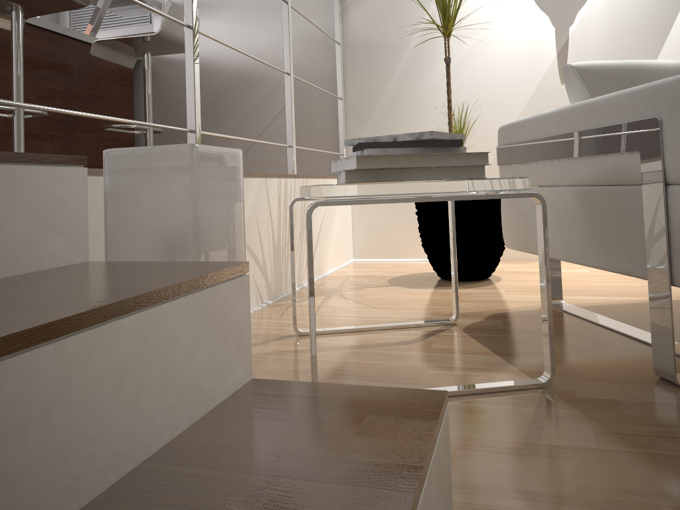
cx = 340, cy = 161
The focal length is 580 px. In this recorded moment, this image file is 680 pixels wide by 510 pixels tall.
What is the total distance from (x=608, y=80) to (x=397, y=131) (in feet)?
4.83

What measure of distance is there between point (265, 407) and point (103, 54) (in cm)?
257

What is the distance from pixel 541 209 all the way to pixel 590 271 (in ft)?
4.99

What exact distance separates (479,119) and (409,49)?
52cm

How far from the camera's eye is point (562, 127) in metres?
1.44

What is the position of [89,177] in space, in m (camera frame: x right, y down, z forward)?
(-0.52, 0.03, 1.20)

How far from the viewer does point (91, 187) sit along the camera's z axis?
3.95 feet

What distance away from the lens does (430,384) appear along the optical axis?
1.14 meters

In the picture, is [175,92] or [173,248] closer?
[173,248]

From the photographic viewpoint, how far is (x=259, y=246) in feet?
6.47

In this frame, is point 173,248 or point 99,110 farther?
point 99,110

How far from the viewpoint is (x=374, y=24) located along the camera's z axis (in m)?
3.10

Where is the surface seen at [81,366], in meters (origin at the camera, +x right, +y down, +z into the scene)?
(-0.21, 0.16, 0.46)

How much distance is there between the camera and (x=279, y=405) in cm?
65

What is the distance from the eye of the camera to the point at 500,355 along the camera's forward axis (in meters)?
1.31

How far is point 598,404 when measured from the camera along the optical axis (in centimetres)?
101

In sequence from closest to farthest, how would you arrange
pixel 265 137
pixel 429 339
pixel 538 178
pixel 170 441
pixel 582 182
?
pixel 170 441, pixel 582 182, pixel 429 339, pixel 538 178, pixel 265 137

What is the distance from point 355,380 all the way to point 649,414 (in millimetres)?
529

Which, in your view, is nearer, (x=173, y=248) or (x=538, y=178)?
(x=173, y=248)

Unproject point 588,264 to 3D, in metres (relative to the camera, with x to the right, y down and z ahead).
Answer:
(0.58, 0.24, 1.36)

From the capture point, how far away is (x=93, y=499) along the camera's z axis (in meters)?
0.47

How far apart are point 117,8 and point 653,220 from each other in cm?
312

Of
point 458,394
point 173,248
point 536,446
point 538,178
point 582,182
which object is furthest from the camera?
point 538,178
